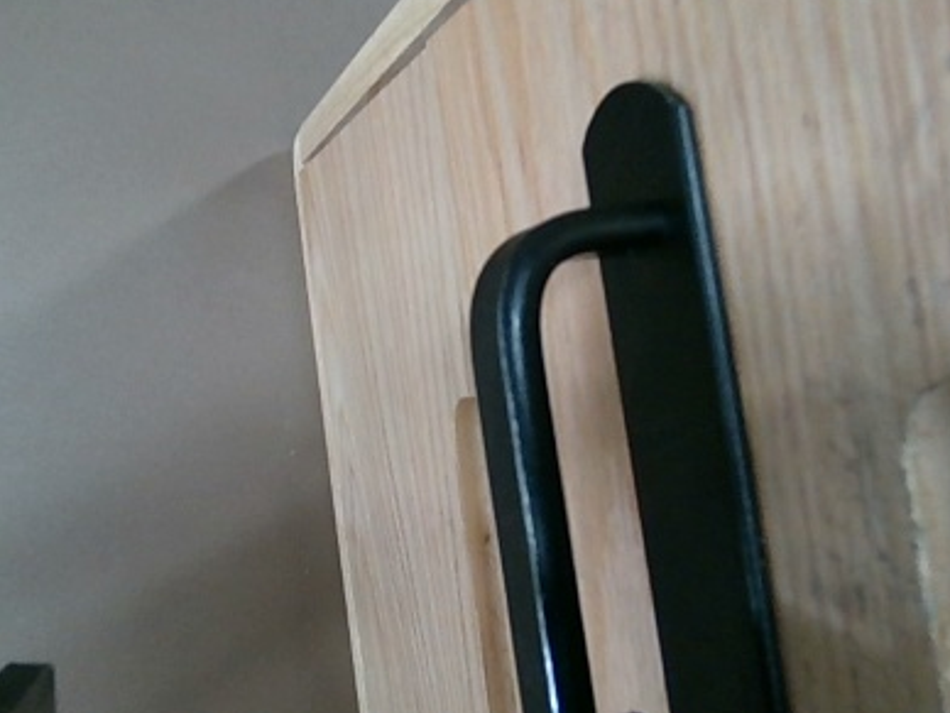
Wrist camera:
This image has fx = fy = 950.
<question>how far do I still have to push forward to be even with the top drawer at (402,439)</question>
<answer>13.9 centimeters.</answer>
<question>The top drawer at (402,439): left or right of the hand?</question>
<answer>Right.</answer>
